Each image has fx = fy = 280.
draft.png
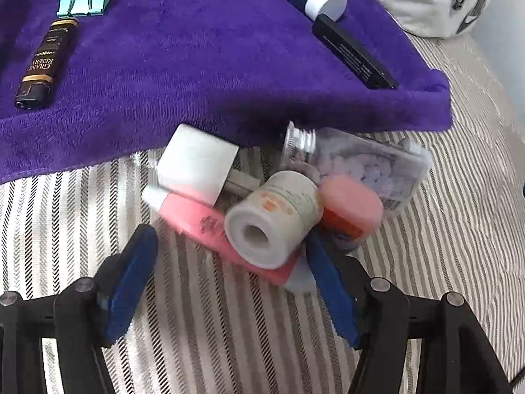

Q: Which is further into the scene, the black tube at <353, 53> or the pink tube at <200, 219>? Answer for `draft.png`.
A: The black tube.
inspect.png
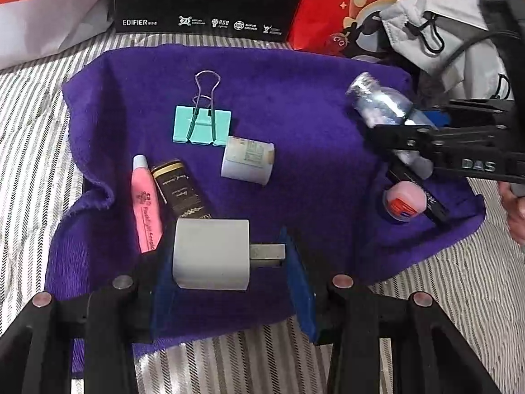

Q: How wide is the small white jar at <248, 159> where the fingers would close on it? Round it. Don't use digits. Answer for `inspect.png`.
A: Three centimetres.
